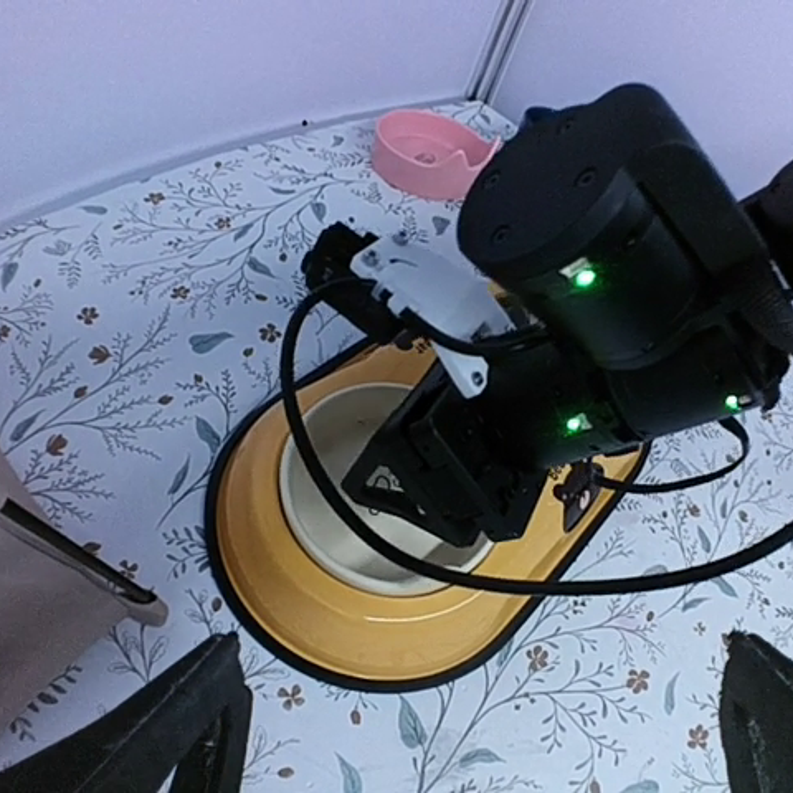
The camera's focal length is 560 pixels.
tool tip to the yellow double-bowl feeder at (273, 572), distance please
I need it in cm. 20.2 cm.
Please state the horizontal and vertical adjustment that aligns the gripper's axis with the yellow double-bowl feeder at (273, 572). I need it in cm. 10.6 cm left / 10.8 cm down.
